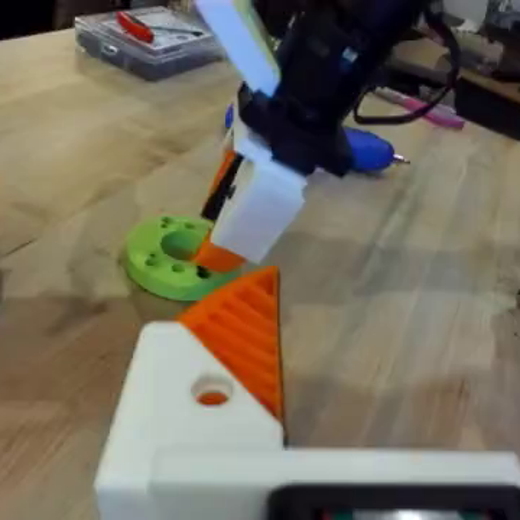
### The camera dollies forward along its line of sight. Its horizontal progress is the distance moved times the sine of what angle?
53 degrees

